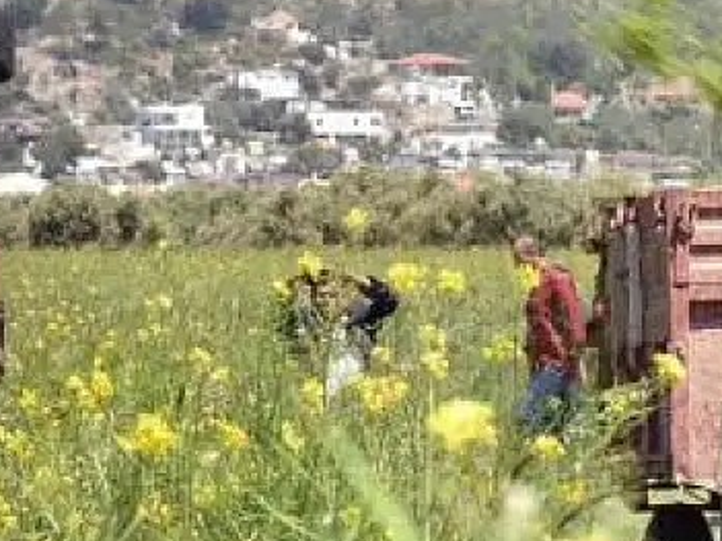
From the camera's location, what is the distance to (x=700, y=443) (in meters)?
25.6

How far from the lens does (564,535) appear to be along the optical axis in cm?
1210

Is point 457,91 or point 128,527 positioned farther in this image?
point 457,91

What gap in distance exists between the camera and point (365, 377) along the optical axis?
15.1 meters

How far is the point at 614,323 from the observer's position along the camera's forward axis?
29.0 metres

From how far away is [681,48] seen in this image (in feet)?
45.9

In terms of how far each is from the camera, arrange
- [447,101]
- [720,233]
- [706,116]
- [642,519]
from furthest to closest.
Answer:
[720,233]
[447,101]
[706,116]
[642,519]

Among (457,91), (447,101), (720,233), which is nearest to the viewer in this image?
(457,91)

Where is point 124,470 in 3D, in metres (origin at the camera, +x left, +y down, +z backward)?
(0.51, 0.43, -13.67)

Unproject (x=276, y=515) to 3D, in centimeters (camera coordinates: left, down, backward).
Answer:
(16, 45, -1164)

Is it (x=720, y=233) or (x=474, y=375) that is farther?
(x=720, y=233)

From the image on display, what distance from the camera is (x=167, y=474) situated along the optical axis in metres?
14.0

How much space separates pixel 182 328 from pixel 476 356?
39.8ft

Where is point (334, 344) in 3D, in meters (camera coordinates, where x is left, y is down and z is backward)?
(0.07, 0.19, -15.74)

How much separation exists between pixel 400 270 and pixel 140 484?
16.2 ft

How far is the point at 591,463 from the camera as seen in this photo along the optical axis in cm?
1287

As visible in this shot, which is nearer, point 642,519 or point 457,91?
point 642,519

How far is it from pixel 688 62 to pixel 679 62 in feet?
0.37

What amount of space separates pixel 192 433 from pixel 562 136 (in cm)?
1441

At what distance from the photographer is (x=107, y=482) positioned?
539 inches

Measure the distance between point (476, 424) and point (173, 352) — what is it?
66.9ft

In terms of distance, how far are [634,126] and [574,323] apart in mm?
13106

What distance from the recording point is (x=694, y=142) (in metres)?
14.5
